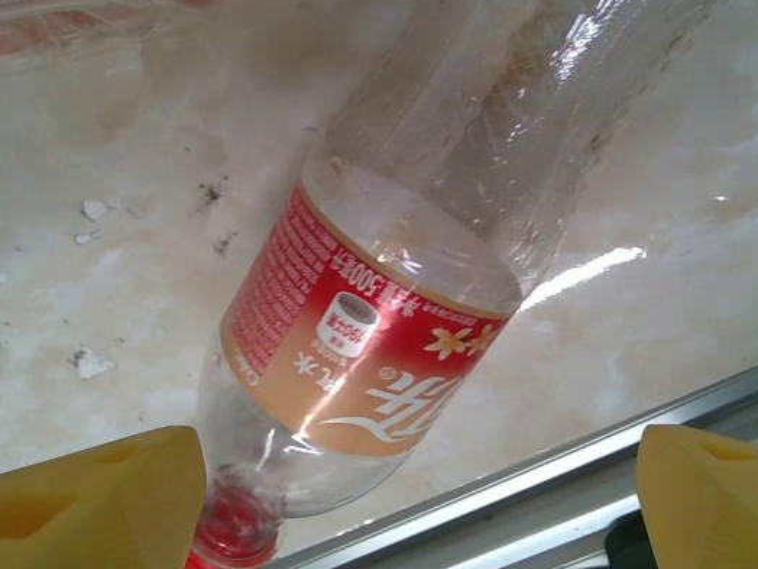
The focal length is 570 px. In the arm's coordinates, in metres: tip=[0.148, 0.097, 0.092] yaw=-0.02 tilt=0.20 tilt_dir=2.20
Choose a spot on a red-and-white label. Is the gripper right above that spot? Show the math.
Red-and-white label: at (353, 355)
Going straight down, the gripper lands at: (435, 367)
Error right in the image ≈ -0.017 m
Error up in the image ≈ 0.004 m
Image right, in the arm's axes = (cos(yaw), sin(yaw)) = (cos(-0.02), sin(-0.02)) = (1.000, -0.020)
Image up, in the arm's axes = (-sin(yaw), cos(yaw)) = (0.020, 1.000)
Move = error right × image right + error up × image up = -0.017 × (1.000, -0.020) + 0.004 × (0.020, 1.000) = (-0.017, 0.004) m
Target = tip + move = (0.148, 0.097) + (-0.017, 0.004) = (0.131, 0.101) m
Distance to move = √((-0.017)² + 0.004²) = 0.017 m
Lined up (within 0.02 m)? 0.017 < 0.02, so yes
